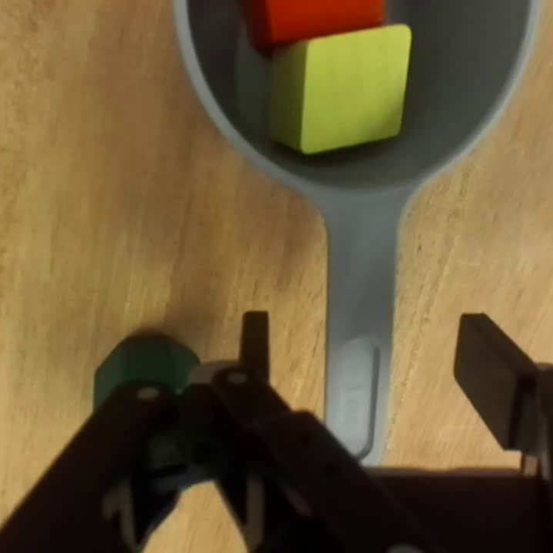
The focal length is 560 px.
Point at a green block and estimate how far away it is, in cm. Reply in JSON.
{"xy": [339, 71], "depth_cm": 14.5}
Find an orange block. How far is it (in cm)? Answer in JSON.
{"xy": [287, 21], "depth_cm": 14.7}
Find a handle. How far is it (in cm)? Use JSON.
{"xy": [362, 220], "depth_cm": 13.8}
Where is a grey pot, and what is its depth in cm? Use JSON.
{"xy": [359, 181], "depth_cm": 14.1}
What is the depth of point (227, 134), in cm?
12.6
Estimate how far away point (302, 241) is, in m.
0.20
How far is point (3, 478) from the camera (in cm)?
20.1
